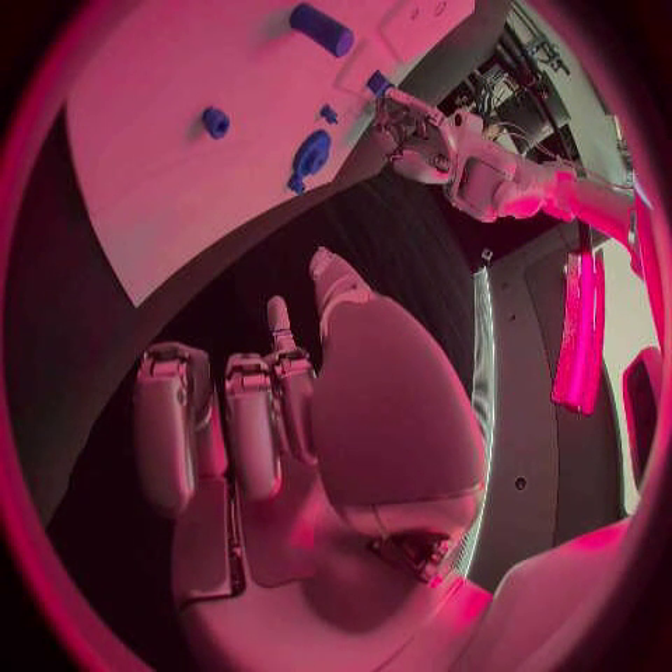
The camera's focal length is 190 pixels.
does pixel x=343, y=150 sit further than 70 centimetres away from the lens
Nope
Find the depth of pixel x=412, y=269. Report lengths in centimeters.
129.3 centimetres
Work out how far pixel x=240, y=172 is from the camera's viewpoint. Report lengths in centimeters.
14.7 centimetres
Note to self: check how much farther pixel x=464, y=284 is from the camera than pixel x=315, y=132. Report lengths in centimeters.
177.2 centimetres
Guess how far pixel x=473, y=266 is from the lens. Report lengths in centimeters.
230.4 centimetres
From the camera, how far is pixel x=191, y=279 (centimeters)?
21.6 centimetres
Roughly how far is pixel x=191, y=279 from pixel x=240, y=172 in the actual scene (centimeters)?
14.2 centimetres
